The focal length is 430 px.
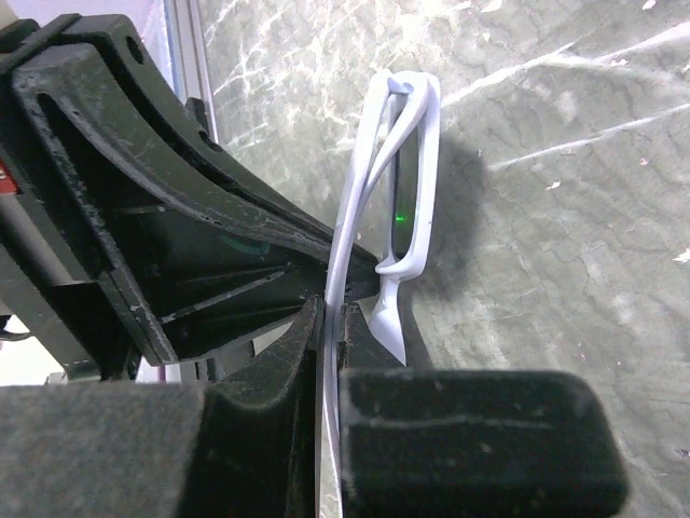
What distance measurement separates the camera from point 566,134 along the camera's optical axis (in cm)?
12.4

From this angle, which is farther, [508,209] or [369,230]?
[369,230]

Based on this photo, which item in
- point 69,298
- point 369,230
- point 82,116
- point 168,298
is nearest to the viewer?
point 82,116

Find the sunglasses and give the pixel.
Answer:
(415,183)

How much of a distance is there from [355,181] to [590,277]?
7.2 centimetres

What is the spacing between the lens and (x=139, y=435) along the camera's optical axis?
0.032 metres

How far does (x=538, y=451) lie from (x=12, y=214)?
0.362ft

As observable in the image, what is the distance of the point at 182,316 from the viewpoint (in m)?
0.146

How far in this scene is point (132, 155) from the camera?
9.9 cm

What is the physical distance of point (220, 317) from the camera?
0.157 meters

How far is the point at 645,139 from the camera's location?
0.108 metres

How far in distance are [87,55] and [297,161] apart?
5.66 inches

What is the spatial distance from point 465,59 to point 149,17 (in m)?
0.463

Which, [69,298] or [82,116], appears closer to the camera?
[82,116]

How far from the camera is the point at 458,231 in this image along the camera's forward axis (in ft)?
0.499

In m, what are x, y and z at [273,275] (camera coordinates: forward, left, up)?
(0.146, 0.027, -0.007)

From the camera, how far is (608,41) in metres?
0.116

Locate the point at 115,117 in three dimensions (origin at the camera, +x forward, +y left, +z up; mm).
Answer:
(99, 56, 33)
